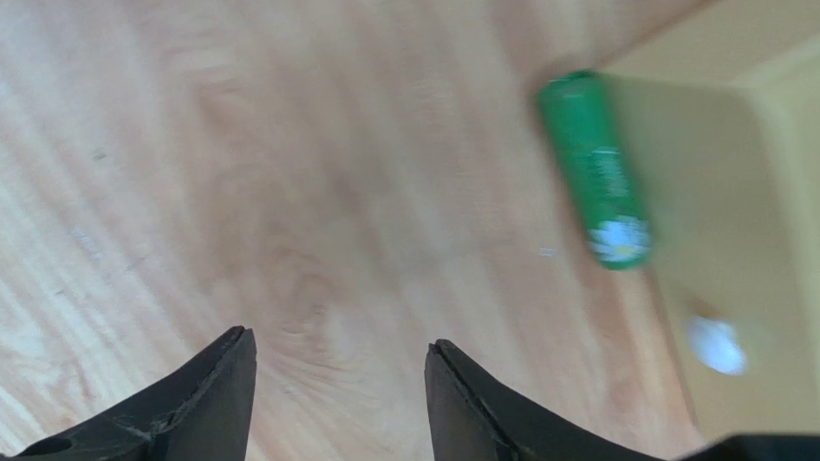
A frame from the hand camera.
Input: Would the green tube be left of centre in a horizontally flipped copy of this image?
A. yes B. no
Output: A
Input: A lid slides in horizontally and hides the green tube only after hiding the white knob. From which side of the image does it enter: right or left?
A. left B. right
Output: B
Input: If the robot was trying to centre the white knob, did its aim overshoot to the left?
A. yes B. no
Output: A
